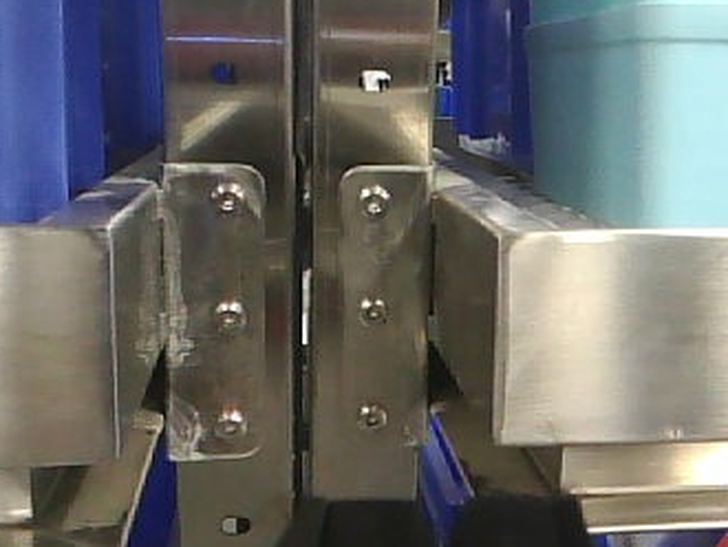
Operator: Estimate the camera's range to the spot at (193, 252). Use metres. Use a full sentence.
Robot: The camera sees the spot at (193, 252) at a depth of 0.35 metres.
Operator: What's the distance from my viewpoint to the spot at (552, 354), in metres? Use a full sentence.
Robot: The distance from the camera to the spot at (552, 354) is 0.35 metres.
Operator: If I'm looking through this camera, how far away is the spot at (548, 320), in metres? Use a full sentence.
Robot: The camera sees the spot at (548, 320) at a depth of 0.35 metres.
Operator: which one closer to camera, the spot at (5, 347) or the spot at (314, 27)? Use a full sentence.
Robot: Between the spot at (5, 347) and the spot at (314, 27), the lens is nearest to the spot at (5, 347).
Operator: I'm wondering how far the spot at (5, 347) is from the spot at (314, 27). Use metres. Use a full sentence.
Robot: Between the spot at (314, 27) and the spot at (5, 347), the distance is 0.16 metres.
